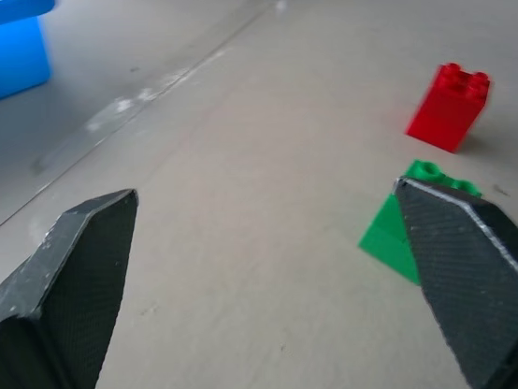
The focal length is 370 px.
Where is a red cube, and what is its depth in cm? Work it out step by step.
Location: (448, 108)
Edge pixels: (431, 144), (469, 73)
Span in pixels = √((469 − 431)² + (144 − 73)²) = 81 px
True span ≈ 4.7 cm
Distance from the camera = focal length × true span / span in pixels = 370 × 4.7 / 81 = 21.5 cm
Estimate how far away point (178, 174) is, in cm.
19.6
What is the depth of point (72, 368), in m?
0.063
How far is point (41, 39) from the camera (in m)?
0.227
